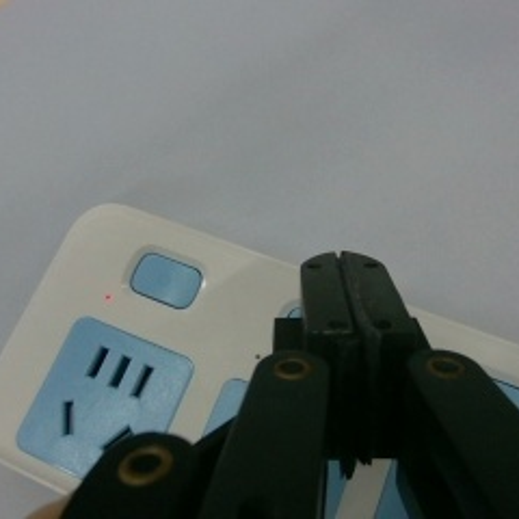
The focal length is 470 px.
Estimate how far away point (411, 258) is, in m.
0.152
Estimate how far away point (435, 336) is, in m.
0.113
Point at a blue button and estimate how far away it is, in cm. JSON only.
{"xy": [165, 280], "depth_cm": 12.2}
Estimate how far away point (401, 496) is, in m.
0.079
